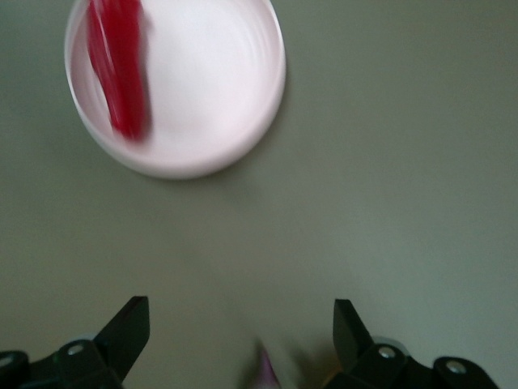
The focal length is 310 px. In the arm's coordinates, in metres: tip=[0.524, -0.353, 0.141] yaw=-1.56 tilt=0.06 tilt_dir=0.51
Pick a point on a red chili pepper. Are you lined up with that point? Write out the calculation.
Red chili pepper: pixel (114, 32)
Where the gripper would land: (256, 256)
Error right in the image ≈ -0.117 m
Error up in the image ≈ 0.205 m
Image right, in the arm's axes = (cos(yaw), sin(yaw)) = (cos(-1.56), sin(-1.56)) = (0.011, -1.000)
Image up, in the arm's axes = (-sin(yaw), cos(yaw)) = (1.000, 0.011)
Move = error right · image right + error up · image up = -0.117 · (0.011, -1.000) + 0.205 · (1.000, 0.011) = (0.204, 0.119) m
New position = tip + move = (0.524, -0.353) + (0.204, 0.119) = (0.728, -0.234) m
Length of the move = √(0.204² + 0.119²) = 0.236 m
Lined up (within 0.02 m)? 0.236 ≥ 0.02, so no
